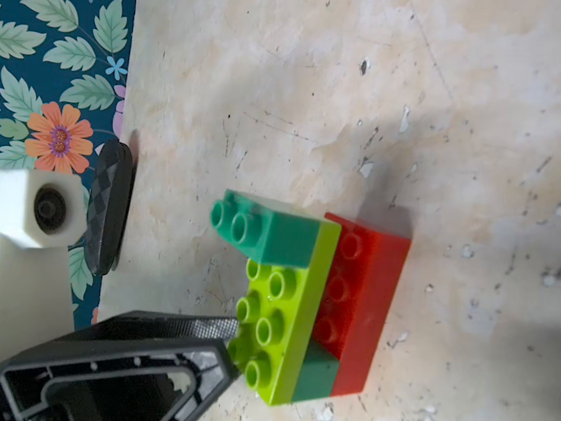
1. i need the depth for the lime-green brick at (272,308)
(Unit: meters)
Approximately 0.133 meters
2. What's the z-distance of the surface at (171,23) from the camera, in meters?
Approximately 0.434 meters
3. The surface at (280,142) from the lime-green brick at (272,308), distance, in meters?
Approximately 0.119 meters
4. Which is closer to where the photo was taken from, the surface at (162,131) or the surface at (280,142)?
The surface at (280,142)
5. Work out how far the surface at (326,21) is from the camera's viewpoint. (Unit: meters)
Approximately 0.214 meters
